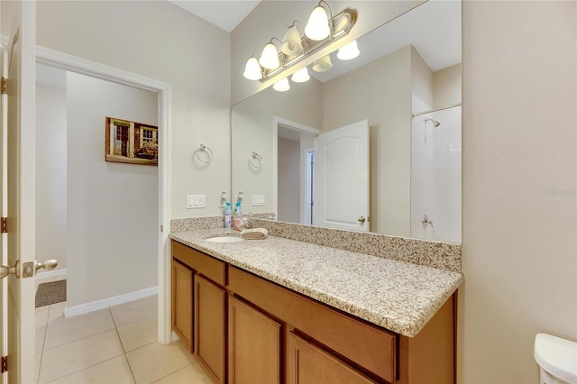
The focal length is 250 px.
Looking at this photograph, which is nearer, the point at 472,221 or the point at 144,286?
the point at 472,221

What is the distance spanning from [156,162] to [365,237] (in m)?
2.59

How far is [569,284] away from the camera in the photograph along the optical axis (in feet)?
2.41

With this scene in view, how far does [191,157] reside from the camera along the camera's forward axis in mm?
2004

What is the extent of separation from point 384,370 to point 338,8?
168 cm

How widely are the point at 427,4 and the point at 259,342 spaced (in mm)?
1634

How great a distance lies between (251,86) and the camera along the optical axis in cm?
205

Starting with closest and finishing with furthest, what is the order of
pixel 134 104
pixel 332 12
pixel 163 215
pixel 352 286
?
pixel 352 286
pixel 332 12
pixel 163 215
pixel 134 104

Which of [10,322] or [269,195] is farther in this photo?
[269,195]

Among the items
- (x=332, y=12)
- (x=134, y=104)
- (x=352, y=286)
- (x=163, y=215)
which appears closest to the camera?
(x=352, y=286)

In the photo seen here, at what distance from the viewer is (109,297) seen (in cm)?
252

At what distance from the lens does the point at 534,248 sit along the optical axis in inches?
31.3

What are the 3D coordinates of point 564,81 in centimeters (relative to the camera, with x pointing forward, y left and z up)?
(74, -84, 33)

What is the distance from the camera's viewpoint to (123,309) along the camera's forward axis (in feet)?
8.04

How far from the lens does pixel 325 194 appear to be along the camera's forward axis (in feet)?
5.22

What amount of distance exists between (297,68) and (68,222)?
252 centimetres

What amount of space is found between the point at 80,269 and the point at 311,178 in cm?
243

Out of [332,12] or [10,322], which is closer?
[10,322]

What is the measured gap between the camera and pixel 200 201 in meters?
2.06

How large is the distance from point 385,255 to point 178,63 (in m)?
2.06

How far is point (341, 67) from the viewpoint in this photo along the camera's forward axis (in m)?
1.45

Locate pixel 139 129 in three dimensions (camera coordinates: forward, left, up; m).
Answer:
(2.76, 1.68, 0.71)

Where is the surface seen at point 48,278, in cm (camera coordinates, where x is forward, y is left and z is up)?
(321, 314, -113)
